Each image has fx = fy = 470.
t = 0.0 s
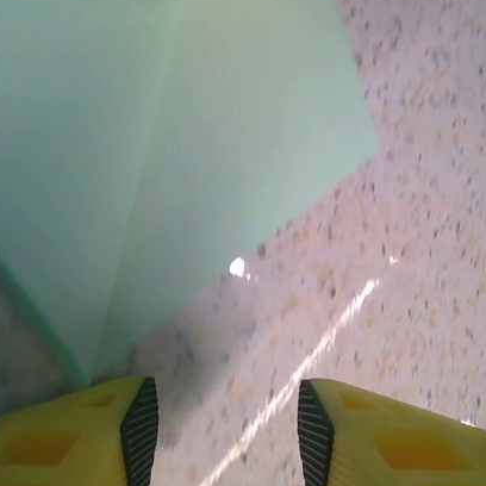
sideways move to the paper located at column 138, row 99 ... 0.017 m to the left
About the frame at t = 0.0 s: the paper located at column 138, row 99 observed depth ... 0.088 m
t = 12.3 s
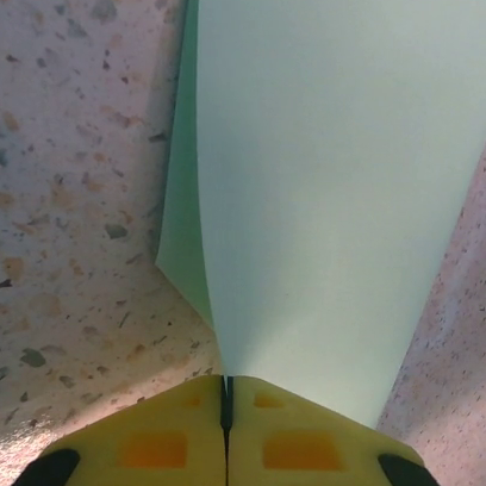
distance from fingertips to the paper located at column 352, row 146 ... 0.062 m
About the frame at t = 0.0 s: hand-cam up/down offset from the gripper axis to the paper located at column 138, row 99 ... 0.055 m up
